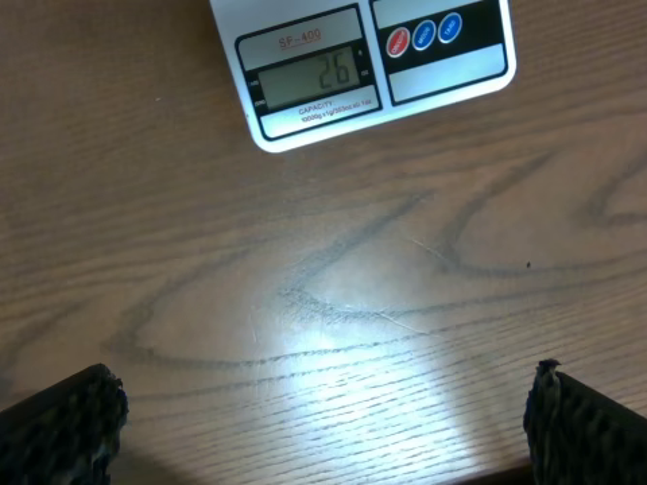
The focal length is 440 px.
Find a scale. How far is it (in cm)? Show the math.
Position in the image: (345, 66)
Edge pixels: (233, 76), (512, 76)
Size in the image = 512 - 233 = 279 px
Real size: about 15.2 cm
Distance = focal length * real size / size in the image = 440 * 15.2 / 279 = 24.0 cm
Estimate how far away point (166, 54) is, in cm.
24.6
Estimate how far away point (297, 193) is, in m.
0.261
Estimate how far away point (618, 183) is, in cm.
26.8
